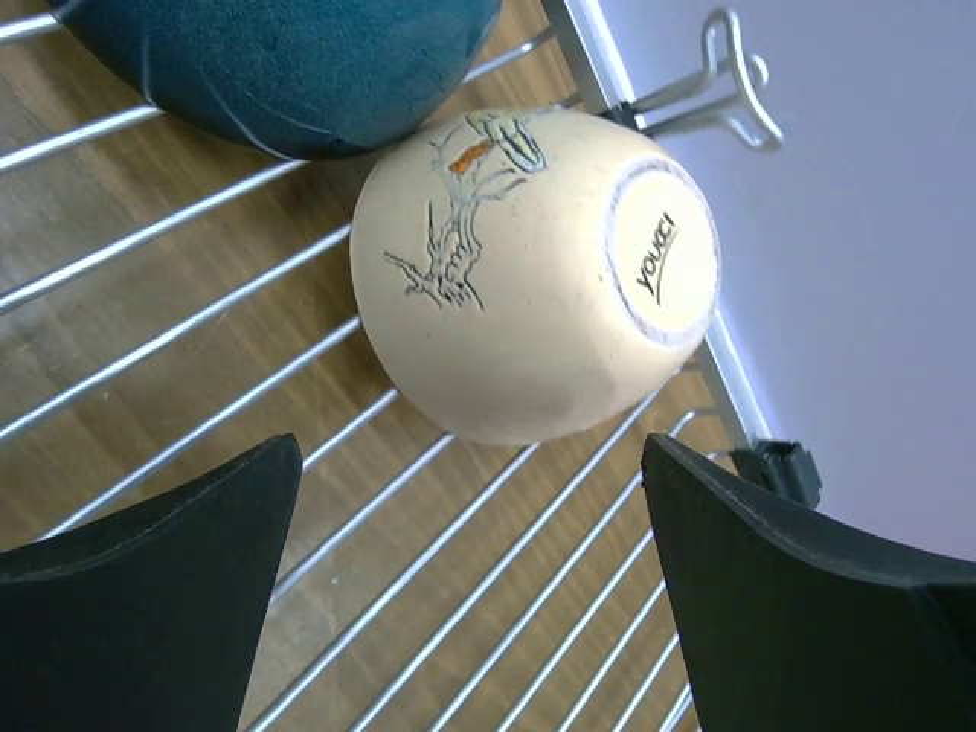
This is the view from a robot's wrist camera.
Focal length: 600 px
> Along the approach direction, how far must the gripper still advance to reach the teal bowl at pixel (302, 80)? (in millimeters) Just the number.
55
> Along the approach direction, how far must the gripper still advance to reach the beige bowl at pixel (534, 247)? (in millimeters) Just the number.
34
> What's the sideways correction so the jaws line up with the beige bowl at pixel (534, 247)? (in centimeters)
right: 1.7
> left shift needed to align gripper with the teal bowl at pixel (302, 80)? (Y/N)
Y
